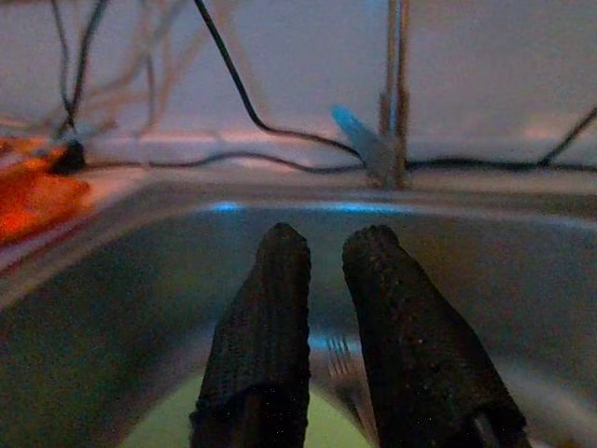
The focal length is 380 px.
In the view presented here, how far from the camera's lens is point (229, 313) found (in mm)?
71

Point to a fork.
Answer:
(343, 360)

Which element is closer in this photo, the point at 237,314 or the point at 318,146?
the point at 237,314

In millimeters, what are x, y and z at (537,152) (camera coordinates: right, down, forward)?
(240, -68, 372)

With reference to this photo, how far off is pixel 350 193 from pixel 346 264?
0.916 ft

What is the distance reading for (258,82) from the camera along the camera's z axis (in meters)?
0.411

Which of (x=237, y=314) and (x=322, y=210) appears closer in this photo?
(x=237, y=314)

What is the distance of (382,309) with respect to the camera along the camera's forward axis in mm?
71

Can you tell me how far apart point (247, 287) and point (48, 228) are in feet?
1.124

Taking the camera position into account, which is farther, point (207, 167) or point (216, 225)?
point (207, 167)

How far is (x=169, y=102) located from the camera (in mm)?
455

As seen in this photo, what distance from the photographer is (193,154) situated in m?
0.468

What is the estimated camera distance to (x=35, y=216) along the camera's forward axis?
0.335 metres

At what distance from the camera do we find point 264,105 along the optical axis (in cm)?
42.1

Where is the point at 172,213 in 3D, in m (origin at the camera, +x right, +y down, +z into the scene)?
(-0.126, -0.007, 0.372)

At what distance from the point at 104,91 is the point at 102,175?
0.104m

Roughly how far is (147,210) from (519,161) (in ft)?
1.241

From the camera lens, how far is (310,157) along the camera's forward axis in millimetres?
423
